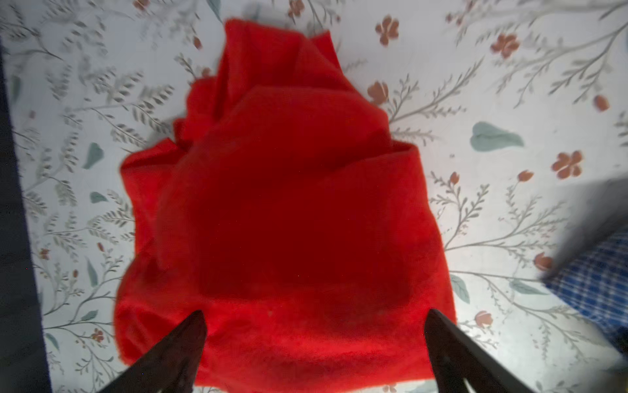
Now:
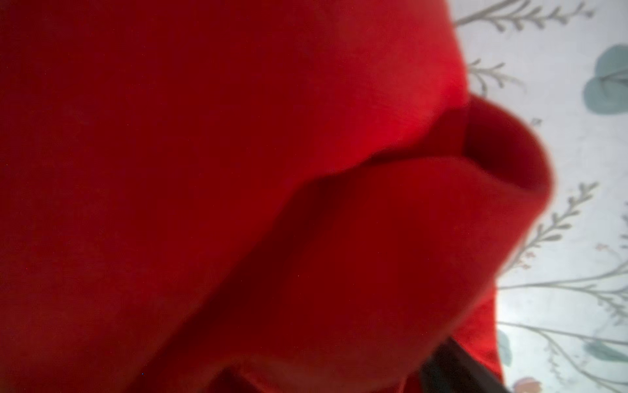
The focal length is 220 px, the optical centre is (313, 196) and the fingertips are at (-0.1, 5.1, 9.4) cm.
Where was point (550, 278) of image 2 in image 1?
[479, 240]
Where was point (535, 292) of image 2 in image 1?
[472, 249]
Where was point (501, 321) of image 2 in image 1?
[457, 270]
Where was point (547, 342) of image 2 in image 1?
[488, 283]
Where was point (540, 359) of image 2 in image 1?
[486, 296]
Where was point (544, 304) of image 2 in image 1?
[479, 257]
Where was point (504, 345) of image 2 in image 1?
[463, 288]
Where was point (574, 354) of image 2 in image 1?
[505, 290]
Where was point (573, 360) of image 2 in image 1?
[506, 295]
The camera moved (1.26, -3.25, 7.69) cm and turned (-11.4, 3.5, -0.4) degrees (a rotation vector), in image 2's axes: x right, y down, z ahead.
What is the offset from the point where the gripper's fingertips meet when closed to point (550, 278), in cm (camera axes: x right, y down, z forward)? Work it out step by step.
In image 1: (479, 240)
Lens distortion: small
Without the rotation = (479, 240) rotated by (11.4, -3.5, 0.4) degrees = (456, 196)
Disparity in x = 456 − 550 = -94 px
Pixels from centre = 456 − 313 = 143 px
Depth = (focal length × move right − pixels from centre × move ahead) / disparity = (220 × 1.26 − 143 × 7.69) / (-94) = (277.2 − 1099.67) / (-94) = -822.47 / (-94) = 8.7 cm
Right of the camera ≈ 9.4 cm
Down from the camera ≈ 3.1 cm
From the fingertips = (right, down, depth) − fingertips = (9.4, 3.1, 8.7) − (-0.1, 5.1, 9.4) = (9.5, -2.0, -0.7) cm
Is that point where the fingertips would close? no
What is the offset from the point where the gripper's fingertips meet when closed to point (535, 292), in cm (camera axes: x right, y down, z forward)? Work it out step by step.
In image 1: (472, 249)
Lens distortion: small
Without the rotation = (472, 249) rotated by (11.4, -3.5, 0.4) degrees = (448, 204)
Disparity in y = 204 − 292 = -88 px
Pixels from centre = 204 − 196 = 8 px
Depth = (focal length × move down − pixels from centre × move ahead) / disparity = (220 × (-3.25) − 8 × 7.69) / (-88) = (-715 − 61.52) / (-88) = -776.52 / (-88) = 8.8 cm
Right of the camera ≈ 8.9 cm
Down from the camera ≈ 3.6 cm
From the fingertips = (right, down, depth) − fingertips = (8.9, 3.6, 8.8) − (-0.1, 5.1, 9.4) = (9.0, -1.5, -0.6) cm
Is that point where the fingertips would close? no
